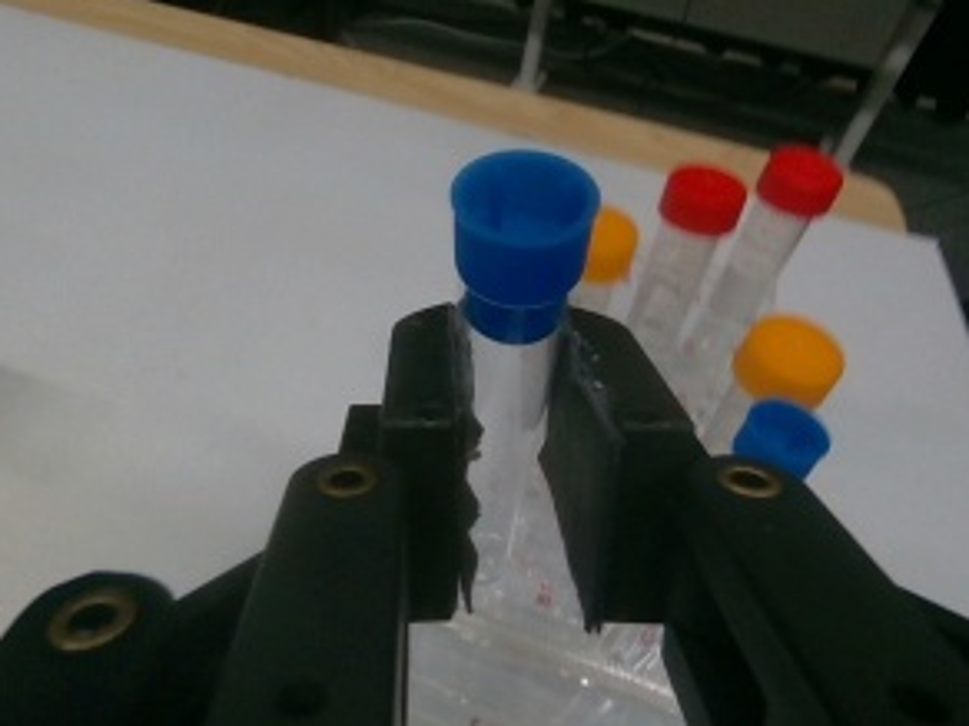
Q: the blue cap at [522, 246] how wide
Measure in cm.
A: about 1.3 cm
Q: please estimate depth for the blue cap at [522, 246]
Measure in cm.
A: about 6.7 cm
